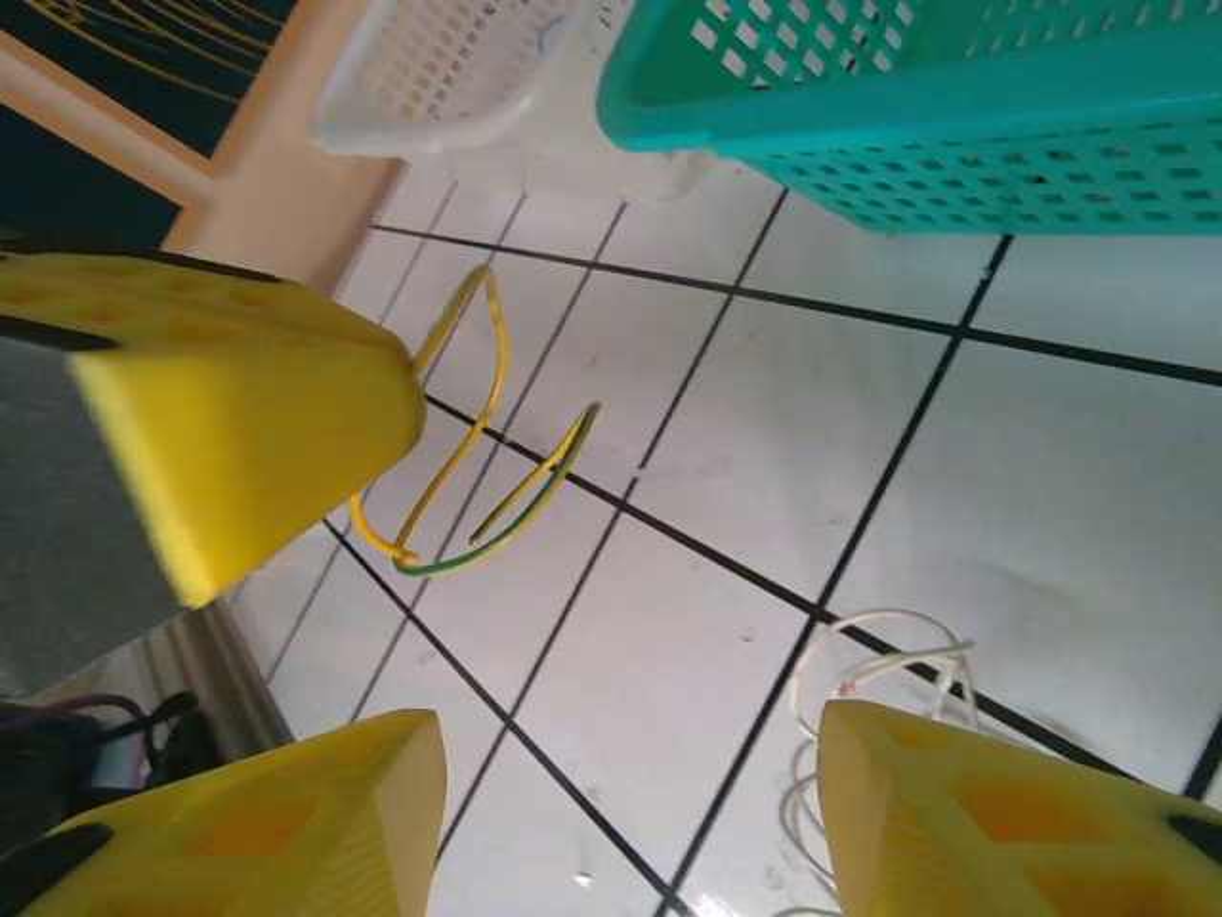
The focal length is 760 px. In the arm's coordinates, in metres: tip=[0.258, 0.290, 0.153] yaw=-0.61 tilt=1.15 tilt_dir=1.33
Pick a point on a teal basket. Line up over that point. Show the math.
Teal basket: pixel (936, 115)
Spot straight below the gripper: (989, 834)
Gap right in the image ~ 0.054 m (measured in the arm's xy plane; from this camera angle, the point appears left of the landing spot)
Gap up in the image ~ 0.112 m
Image right, in the arm's axes = (cos(yaw), sin(yaw)) = (cos(-0.61), sin(-0.61)) = (0.820, -0.573)
Image up, in the arm's axes = (-sin(yaw), cos(yaw)) = (0.573, 0.820)
Move = gap right * image right + gap up * image up = 0.054 * (0.820, -0.573) + 0.112 * (0.573, 0.820) = (0.108, 0.061) m
Target = tip + move = (0.258, 0.290) + (0.108, 0.061) = (0.366, 0.351) m
Length of the move = sqrt(0.108**2 + 0.061**2) = 0.124 m
Already lined up (within 0.02 m)? 0.124 >= 0.02, so no
